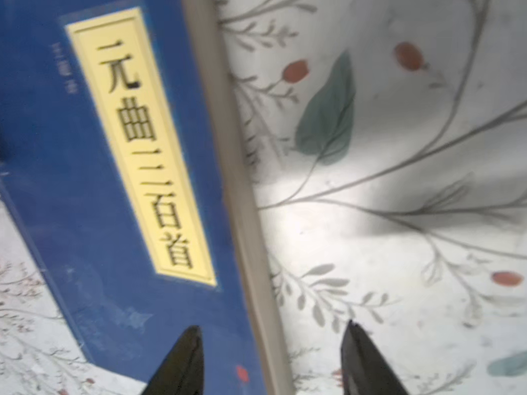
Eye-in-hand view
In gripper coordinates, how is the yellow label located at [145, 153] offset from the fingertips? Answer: left by 1.8 in; up by 1.5 in; forward by 1.5 in
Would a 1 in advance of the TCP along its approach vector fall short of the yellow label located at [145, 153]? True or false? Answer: true
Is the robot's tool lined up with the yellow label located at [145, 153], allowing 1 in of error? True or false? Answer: false
